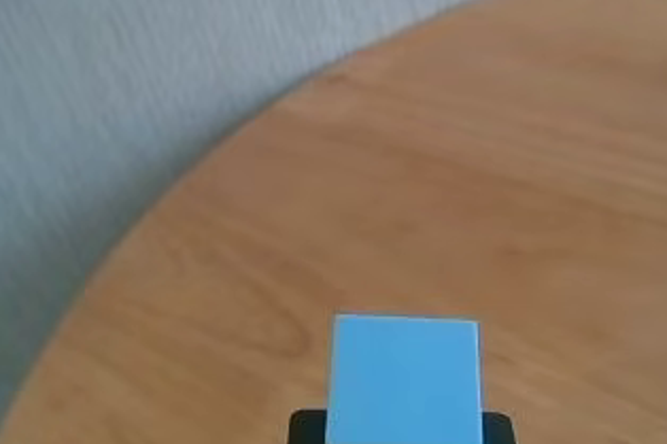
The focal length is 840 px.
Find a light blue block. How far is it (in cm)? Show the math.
Pixel: (406, 428)
Endpoints: (329, 409), (481, 415)
Size in pixels = sqrt((481 - 329)^2 + (415 - 409)^2) = 152 px
Real size ≈ 2.9 cm
Depth = focal length * real size / size in pixels = 840 * 2.9 / 152 = 16.0 cm
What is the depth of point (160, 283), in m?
0.342
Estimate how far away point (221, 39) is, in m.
0.392
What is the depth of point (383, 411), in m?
0.156
